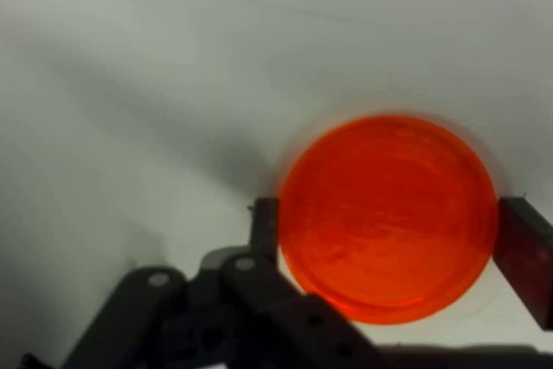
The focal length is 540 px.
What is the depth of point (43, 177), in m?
0.172
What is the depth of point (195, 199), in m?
0.171
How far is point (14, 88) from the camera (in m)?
0.166
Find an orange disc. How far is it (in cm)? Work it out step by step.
Location: (388, 185)
Endpoints: (388, 114), (388, 325)
Span in the image = 325 - 114 = 211 px
Actual span ≈ 6.3 cm
Depth = focal length * actual span / span in the image = 540 * 6.3 / 211 = 16.1 cm
